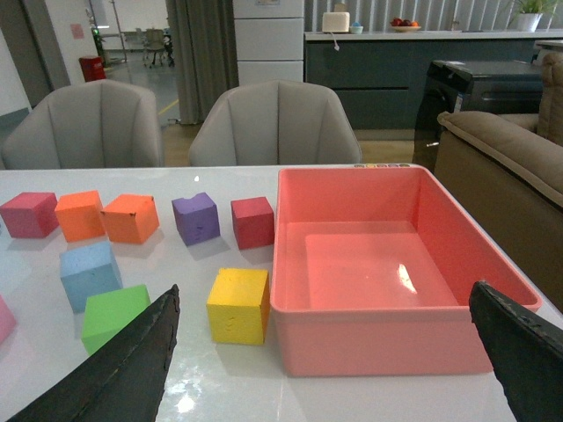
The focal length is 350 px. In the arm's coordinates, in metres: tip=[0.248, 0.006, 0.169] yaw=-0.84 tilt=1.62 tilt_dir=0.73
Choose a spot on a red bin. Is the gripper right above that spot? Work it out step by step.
Red bin: at (378, 338)
Spot straight below the gripper: below the image
Offset right in the image ≈ 0.078 m
Offset up in the image ≈ 0.161 m
Image right, in the arm's axes = (cos(yaw), sin(yaw)) = (cos(-0.84), sin(-0.84)) = (0.667, -0.745)
Image up, in the arm's axes = (-sin(yaw), cos(yaw)) = (0.745, 0.667)
Move = offset right · image right + offset up · image up = 0.078 · (0.667, -0.745) + 0.161 · (0.745, 0.667) = (0.172, 0.049) m
New position = tip + move = (0.248, 0.006) + (0.172, 0.049) = (0.420, 0.055) m
Distance to move = √(0.172² + 0.049²) = 0.179 m
Lined up (within 0.02 m)? 0.179 ≥ 0.02, so no
